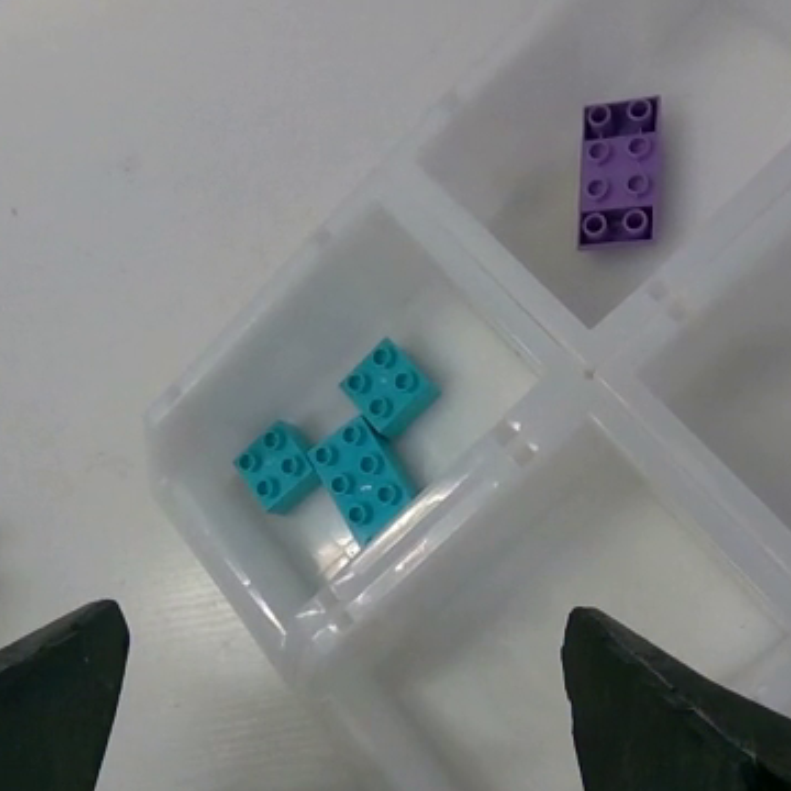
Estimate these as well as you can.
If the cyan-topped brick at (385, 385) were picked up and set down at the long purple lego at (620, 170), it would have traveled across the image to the right.
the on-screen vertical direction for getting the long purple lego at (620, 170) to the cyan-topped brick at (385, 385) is down
